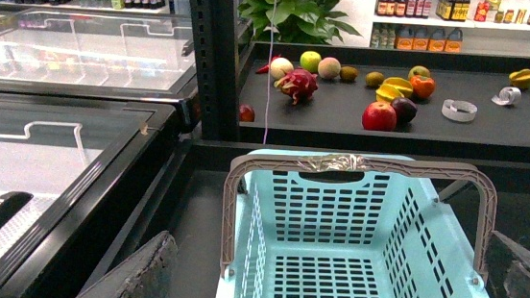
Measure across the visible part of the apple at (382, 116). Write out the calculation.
Physical span: about 9.4 cm
Opposite edges: (362, 115), (395, 117)
Apparent span = sqrt((395 - 362)^2 + (117 - 115)^2) = 33 px
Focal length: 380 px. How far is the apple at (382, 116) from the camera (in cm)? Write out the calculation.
Distance = focal length * physical span / apparent span = 380 * 9.4 / 33 = 108.2 cm
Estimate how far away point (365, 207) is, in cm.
66.9
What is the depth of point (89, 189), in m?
0.60
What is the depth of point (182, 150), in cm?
87.7
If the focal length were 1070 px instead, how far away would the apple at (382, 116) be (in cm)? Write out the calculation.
Distance = focal length * physical span / apparent span = 1070 * 9.4 / 33 = 304.8 cm
